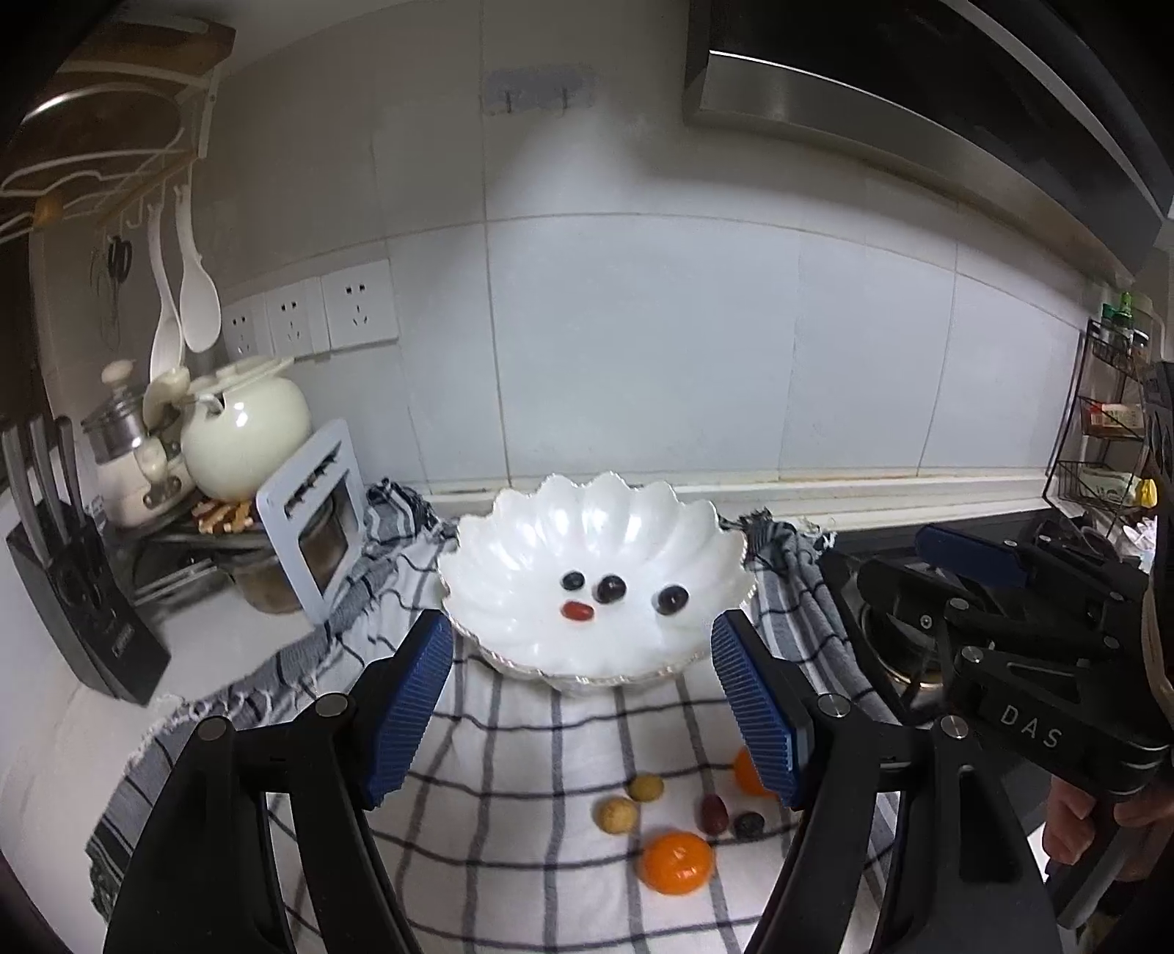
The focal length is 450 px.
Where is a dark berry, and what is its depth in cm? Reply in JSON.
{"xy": [748, 825], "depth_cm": 22.6}
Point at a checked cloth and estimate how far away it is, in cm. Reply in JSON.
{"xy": [513, 770], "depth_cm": 28.4}
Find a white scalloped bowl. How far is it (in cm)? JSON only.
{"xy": [513, 543], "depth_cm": 47.0}
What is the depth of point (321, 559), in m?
0.434
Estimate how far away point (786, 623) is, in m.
0.384
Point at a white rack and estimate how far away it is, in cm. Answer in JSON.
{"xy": [312, 514], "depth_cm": 38.3}
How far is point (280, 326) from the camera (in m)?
0.414
